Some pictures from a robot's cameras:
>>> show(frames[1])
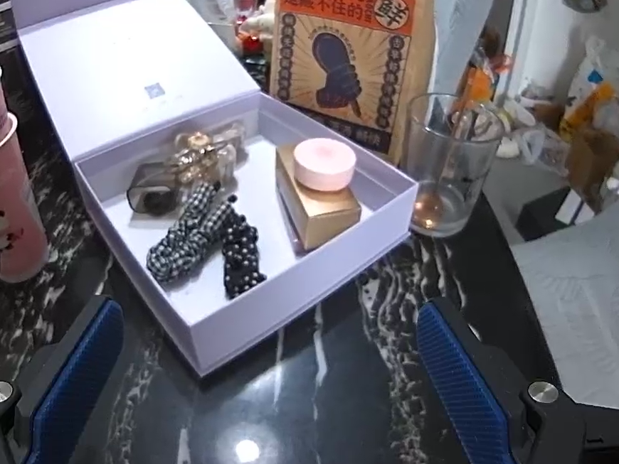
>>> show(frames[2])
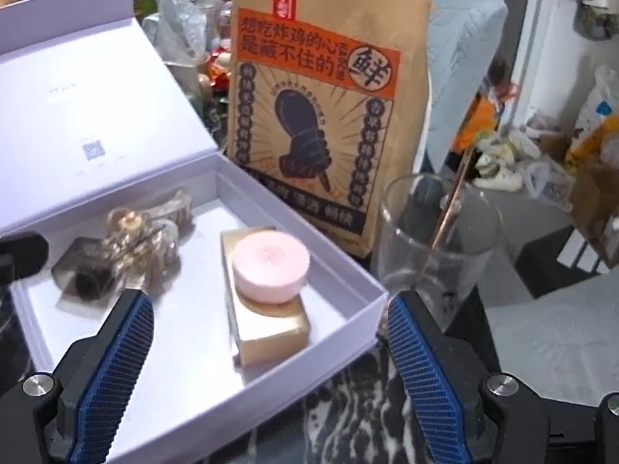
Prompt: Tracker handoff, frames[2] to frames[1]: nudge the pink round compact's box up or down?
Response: Up

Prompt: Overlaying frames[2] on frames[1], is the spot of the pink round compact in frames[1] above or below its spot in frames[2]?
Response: Above

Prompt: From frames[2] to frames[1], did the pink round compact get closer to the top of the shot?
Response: Yes

